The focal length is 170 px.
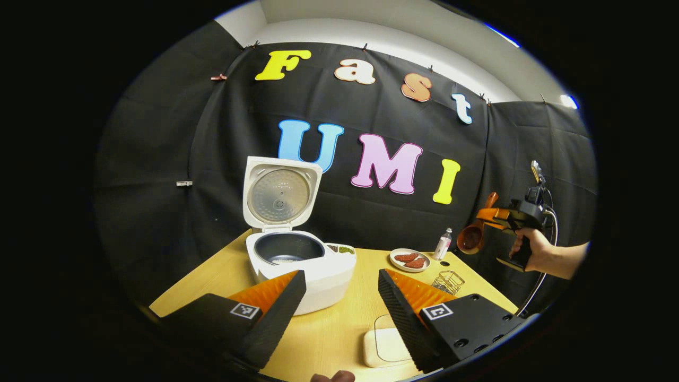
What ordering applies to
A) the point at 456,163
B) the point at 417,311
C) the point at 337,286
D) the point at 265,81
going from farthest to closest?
the point at 456,163 → the point at 265,81 → the point at 337,286 → the point at 417,311

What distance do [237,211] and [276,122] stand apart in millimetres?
569

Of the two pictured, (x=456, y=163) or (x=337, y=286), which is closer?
(x=337, y=286)

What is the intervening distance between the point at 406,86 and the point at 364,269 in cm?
110.5

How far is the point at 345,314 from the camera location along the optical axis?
34.3 centimetres

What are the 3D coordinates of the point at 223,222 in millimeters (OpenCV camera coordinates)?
(-650, 179, 776)

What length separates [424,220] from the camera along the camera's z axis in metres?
0.894

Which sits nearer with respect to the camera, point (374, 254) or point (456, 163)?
point (374, 254)

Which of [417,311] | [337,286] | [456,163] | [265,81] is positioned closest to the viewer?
[417,311]

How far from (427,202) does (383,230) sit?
31.4 centimetres

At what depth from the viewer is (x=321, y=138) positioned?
0.791 metres

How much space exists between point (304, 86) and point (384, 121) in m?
0.482

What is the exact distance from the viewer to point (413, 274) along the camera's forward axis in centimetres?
58.3

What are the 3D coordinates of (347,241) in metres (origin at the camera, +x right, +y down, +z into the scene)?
(0.045, 0.290, 0.883)

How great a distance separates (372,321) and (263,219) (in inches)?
18.09

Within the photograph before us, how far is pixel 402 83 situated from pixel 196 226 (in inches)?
60.06

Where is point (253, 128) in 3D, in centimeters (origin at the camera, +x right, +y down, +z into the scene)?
(-43.8, -38.4, 72.8)

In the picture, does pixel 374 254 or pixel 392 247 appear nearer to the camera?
pixel 374 254

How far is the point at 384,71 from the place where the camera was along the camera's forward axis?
0.725 m

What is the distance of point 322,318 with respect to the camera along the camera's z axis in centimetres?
31.9

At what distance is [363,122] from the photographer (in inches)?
31.05

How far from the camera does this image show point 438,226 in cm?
91.3

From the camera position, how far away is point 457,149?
83.0 centimetres
